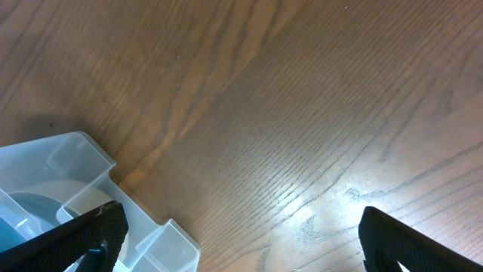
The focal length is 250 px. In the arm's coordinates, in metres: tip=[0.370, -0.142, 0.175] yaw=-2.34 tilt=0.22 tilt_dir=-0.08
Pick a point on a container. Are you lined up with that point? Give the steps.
Container: at (76, 166)
Going straight down, the gripper lands at: (263, 123)
Error right in the image ≈ -0.241 m
Error up in the image ≈ -0.064 m
Image right, in the arm's axes = (cos(yaw), sin(yaw)) = (cos(-2.34), sin(-2.34)) = (-0.696, -0.718)
Image up, in the arm's axes = (-sin(yaw), cos(yaw)) = (0.718, -0.696)
Move = error right × image right + error up × image up = -0.241 × (-0.696, -0.718) + (-0.064) × (0.718, -0.696) = (0.122, 0.218) m
New position = tip + move = (0.370, -0.142) + (0.122, 0.218) = (0.492, 0.076) m
Distance to move = √(0.122² + 0.218²) = 0.250 m
Lined up (within 0.02 m)? 0.250 ≥ 0.02, so no
